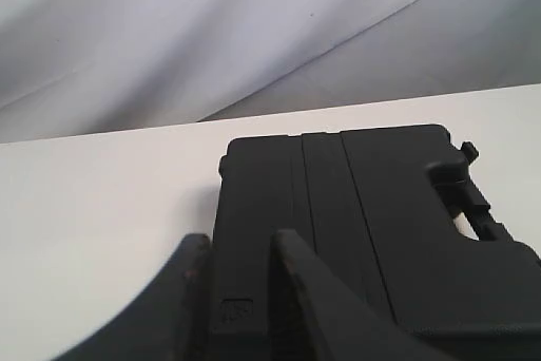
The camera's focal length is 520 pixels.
The left/right displacement of the case near column 384, row 227 relative to the tool tip is 10.2 cm to the right.
The case near column 384, row 227 lies ahead of the gripper tips, along the gripper axis, by 21.7 cm.
